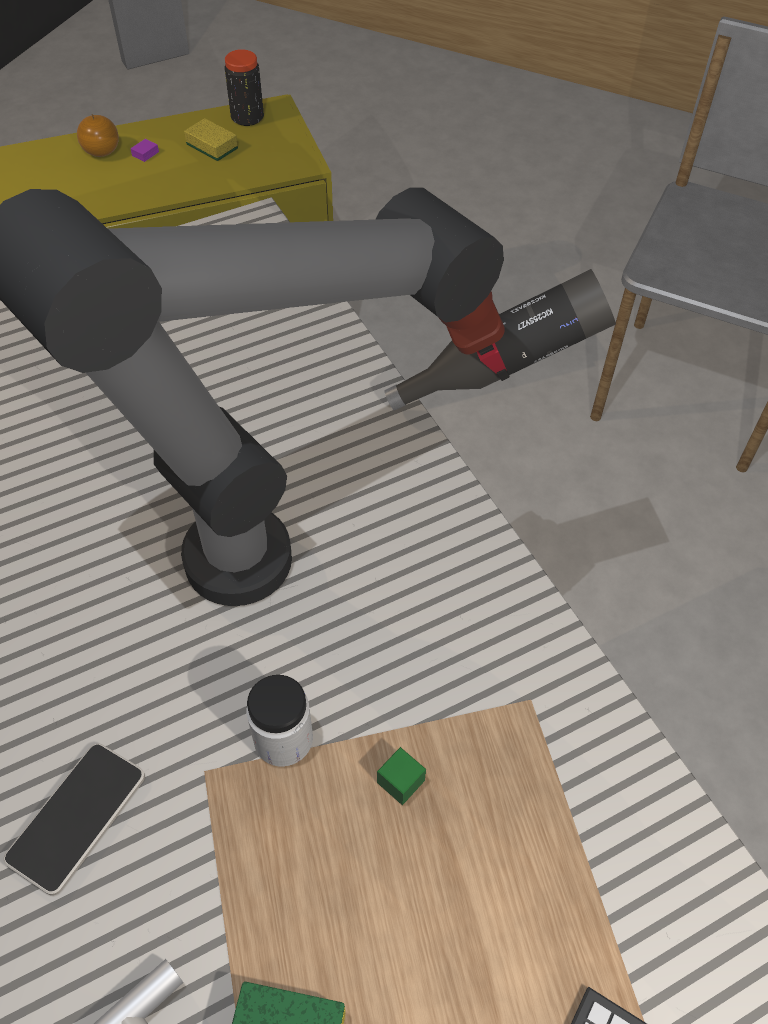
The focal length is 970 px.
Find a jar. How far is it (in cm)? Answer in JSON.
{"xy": [279, 720], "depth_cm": 93.1}
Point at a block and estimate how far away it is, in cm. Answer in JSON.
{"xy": [401, 776], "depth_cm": 96.4}
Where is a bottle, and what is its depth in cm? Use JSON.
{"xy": [520, 341], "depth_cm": 120.2}
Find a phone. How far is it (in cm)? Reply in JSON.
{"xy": [74, 819], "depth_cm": 96.4}
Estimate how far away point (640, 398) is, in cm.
254.1
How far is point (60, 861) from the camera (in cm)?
94.0
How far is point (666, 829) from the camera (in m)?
0.97
